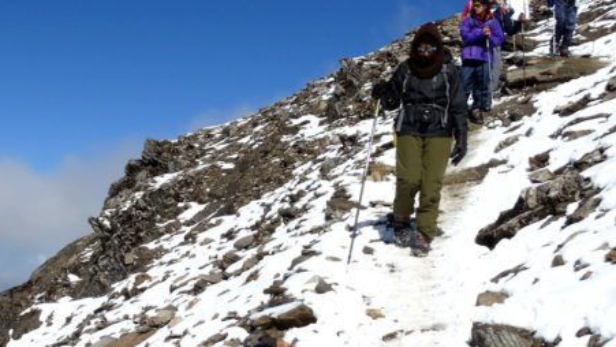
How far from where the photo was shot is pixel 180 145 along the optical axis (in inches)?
1336

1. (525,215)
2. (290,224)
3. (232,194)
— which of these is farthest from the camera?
(232,194)

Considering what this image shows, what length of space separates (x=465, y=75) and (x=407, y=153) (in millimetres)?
7492

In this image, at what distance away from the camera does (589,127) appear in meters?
15.8

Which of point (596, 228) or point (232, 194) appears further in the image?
point (232, 194)

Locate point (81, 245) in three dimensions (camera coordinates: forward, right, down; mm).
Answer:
(31198, -11164, 3577)

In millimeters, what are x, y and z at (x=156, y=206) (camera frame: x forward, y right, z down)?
(26966, -6344, 1409)

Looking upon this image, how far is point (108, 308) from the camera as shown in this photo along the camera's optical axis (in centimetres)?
2018

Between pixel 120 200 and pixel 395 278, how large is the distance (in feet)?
73.9

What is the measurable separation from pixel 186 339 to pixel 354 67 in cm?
2065

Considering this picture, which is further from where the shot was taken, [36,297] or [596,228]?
[36,297]

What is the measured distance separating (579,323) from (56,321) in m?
19.4

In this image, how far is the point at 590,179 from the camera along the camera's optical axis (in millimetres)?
12694

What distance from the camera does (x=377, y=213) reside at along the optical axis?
15811 mm

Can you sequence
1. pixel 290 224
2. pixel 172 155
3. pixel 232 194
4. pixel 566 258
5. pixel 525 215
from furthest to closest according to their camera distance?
pixel 172 155 > pixel 232 194 > pixel 290 224 > pixel 525 215 > pixel 566 258

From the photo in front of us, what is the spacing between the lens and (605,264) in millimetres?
9575

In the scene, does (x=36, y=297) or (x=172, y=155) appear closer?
(x=36, y=297)

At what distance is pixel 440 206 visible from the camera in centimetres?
1560

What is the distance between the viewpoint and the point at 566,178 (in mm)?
12894

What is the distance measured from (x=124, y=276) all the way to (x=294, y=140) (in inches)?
359

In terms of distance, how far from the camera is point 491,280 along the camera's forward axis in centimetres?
1108

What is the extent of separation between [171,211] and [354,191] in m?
11.2

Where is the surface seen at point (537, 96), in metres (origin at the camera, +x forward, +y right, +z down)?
(20.71, 6.24, -2.21)
